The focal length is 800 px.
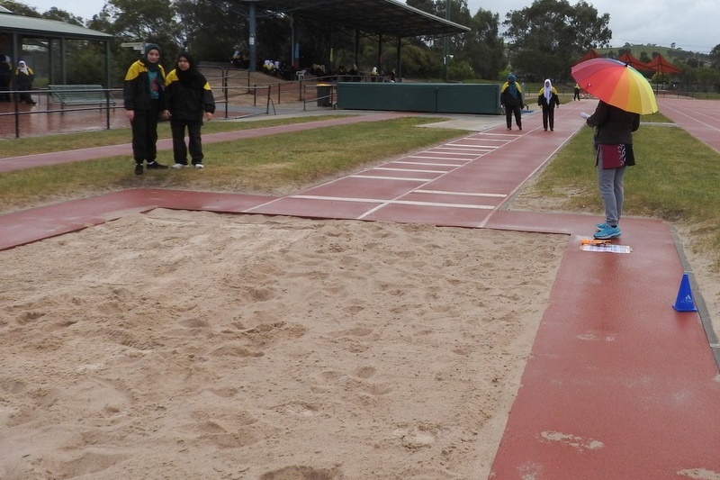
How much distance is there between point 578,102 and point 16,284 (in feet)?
184

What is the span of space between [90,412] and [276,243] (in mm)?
3740

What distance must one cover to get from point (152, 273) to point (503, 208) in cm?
504

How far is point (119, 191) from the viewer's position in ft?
36.0

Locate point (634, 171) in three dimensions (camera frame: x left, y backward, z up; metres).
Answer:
(-4.58, -13.37, 1.14)

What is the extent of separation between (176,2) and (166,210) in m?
54.0

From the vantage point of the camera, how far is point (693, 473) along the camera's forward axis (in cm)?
359

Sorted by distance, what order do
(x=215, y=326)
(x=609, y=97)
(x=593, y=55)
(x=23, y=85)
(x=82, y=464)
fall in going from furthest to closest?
(x=593, y=55), (x=23, y=85), (x=609, y=97), (x=215, y=326), (x=82, y=464)

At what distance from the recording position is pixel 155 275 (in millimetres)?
6695

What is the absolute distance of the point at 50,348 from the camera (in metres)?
5.05

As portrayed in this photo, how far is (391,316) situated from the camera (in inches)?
228

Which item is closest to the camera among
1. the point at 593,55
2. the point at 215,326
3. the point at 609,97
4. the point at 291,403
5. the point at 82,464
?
the point at 82,464

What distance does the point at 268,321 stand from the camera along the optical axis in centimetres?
563

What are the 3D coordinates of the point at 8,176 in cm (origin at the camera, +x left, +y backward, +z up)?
(506, -1155, 92)

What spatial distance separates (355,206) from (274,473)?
263 inches

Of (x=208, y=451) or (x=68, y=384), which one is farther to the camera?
(x=68, y=384)

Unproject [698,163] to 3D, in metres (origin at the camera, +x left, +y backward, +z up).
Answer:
(-6.58, -15.57, 1.49)

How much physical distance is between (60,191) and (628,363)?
8.01 metres

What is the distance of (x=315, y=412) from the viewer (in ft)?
13.8

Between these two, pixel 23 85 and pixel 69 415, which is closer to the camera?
pixel 69 415

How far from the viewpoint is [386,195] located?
11.0 m

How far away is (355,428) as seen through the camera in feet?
13.2

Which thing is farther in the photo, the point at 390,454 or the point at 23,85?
the point at 23,85
